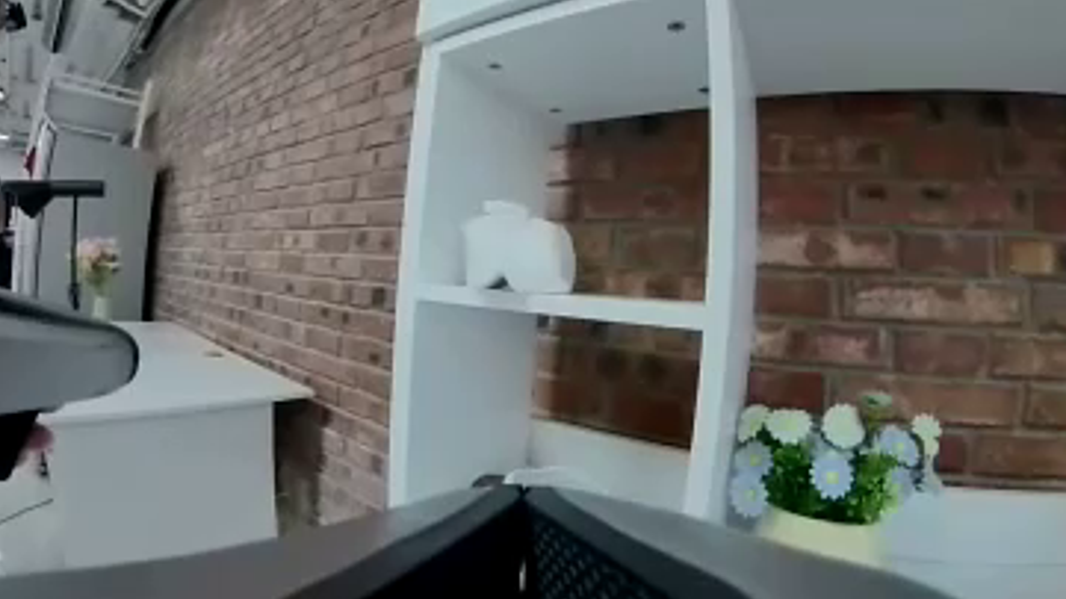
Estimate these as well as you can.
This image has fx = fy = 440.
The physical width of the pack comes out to 83 mm.
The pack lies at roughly 330 mm from the camera.
